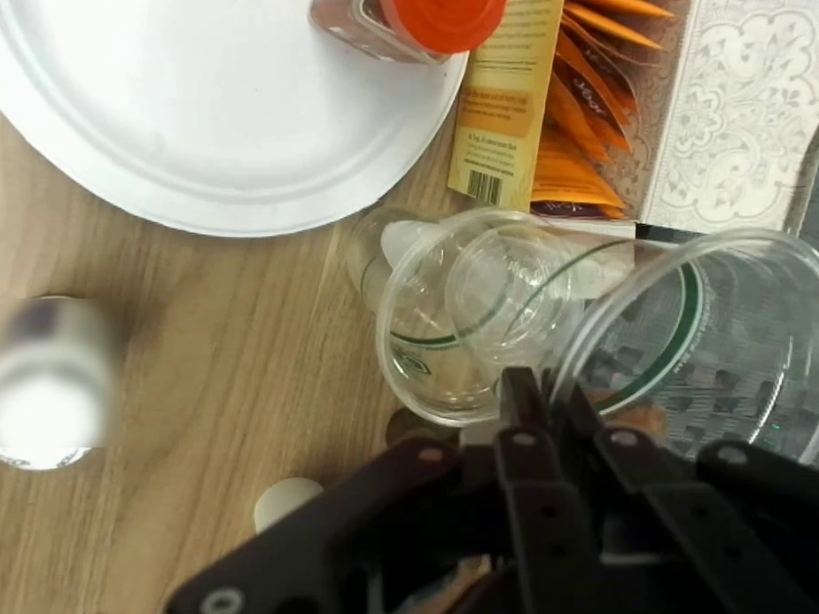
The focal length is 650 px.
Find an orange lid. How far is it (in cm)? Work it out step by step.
Location: (448, 25)
Endpoints: (391, 27), (496, 27)
Size in pixels = 496 - 391 = 105 px
True size: about 3.7 cm
Depth = focal length * true size / size in pixels = 650 * 3.7 / 105 = 22.9 cm
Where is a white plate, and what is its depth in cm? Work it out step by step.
Location: (219, 118)
Endpoints: (8, 118), (444, 118)
Size in pixels = 444 - 8 = 436 px
True size: about 18.9 cm
Depth = focal length * true size / size in pixels = 650 * 18.9 / 436 = 28.2 cm
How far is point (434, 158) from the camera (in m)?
0.354
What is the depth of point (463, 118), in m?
0.343
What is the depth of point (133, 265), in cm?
31.2
